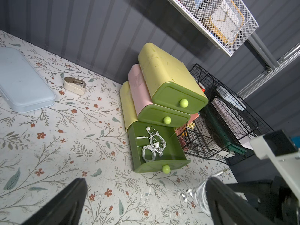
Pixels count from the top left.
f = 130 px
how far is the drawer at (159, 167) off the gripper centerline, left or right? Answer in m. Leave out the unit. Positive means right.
0.043
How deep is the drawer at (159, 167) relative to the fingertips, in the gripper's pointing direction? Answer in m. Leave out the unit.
0.200
